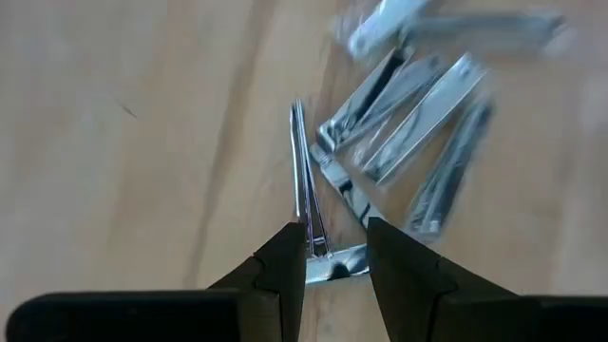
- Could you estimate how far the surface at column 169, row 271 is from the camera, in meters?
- 0.168 meters
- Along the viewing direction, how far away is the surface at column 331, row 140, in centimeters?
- 16.2 centimeters
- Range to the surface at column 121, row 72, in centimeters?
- 17.4 centimeters
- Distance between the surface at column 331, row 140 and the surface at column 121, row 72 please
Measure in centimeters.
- 12.6 centimeters
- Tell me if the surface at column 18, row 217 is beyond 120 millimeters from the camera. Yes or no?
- yes
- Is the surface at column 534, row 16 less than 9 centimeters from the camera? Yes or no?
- no
